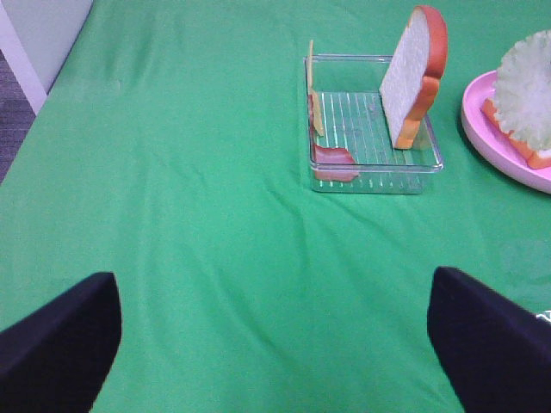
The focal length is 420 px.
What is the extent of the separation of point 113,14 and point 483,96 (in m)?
0.563

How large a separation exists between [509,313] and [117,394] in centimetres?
32.2

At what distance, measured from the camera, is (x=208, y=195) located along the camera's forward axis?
45.5cm

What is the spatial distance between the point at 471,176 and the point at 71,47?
1.857ft

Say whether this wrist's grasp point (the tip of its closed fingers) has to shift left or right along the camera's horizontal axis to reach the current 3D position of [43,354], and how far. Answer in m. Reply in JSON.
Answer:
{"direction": "left", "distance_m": 0.044}

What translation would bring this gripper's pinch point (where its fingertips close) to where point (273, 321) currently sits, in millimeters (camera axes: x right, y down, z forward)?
(0, 84, 248)

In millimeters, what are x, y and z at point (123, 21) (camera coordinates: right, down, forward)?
(-234, -260, 668)

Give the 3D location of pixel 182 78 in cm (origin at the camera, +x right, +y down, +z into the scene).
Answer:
(-12.5, -14.9, 58.3)

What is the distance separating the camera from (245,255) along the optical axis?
40.9 cm

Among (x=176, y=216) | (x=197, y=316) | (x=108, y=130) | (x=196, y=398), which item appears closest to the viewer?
(x=196, y=398)

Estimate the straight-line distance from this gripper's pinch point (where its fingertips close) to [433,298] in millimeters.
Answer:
44

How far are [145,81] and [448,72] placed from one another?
1.382 ft

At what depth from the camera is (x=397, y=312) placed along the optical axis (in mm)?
377

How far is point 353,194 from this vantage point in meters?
0.461

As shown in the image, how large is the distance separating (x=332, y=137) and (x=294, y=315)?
0.756ft

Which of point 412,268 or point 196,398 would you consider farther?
point 412,268

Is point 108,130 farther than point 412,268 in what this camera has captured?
Yes

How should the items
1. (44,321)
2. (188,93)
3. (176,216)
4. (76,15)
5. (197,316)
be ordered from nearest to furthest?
(44,321)
(197,316)
(176,216)
(188,93)
(76,15)

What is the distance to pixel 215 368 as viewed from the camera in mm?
344

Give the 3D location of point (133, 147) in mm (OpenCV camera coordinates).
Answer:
(-163, -47, 497)

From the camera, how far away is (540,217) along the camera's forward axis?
0.447 meters

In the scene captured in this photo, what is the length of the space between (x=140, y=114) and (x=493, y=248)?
0.428 m

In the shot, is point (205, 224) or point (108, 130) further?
point (108, 130)

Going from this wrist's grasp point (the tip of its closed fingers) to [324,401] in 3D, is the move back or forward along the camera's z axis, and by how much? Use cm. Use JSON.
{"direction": "forward", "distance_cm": 21.0}

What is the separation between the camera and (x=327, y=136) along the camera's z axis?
51.6 centimetres

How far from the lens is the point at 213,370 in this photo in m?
0.343

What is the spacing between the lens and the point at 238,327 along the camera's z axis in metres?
0.365
